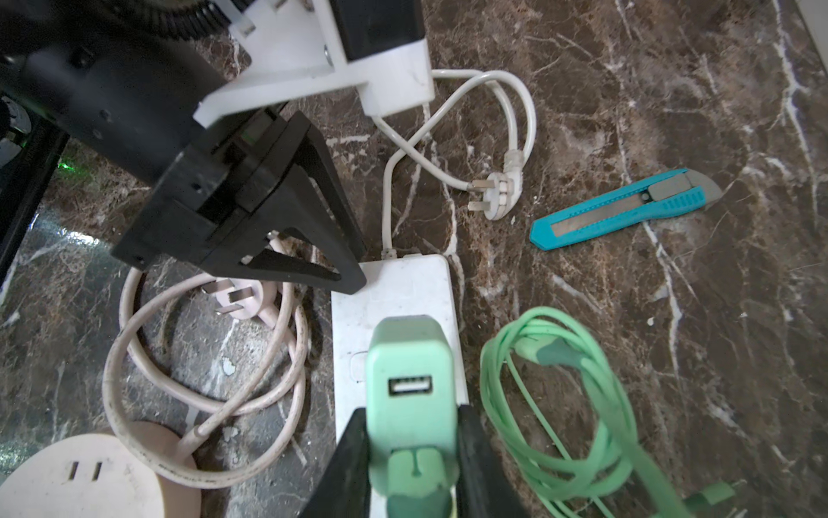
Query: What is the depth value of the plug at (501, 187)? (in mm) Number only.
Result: 207
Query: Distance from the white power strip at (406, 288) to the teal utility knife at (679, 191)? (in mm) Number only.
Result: 228
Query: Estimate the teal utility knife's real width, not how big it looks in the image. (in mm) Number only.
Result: 29
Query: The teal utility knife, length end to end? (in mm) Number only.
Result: 155
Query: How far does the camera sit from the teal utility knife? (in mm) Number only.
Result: 228
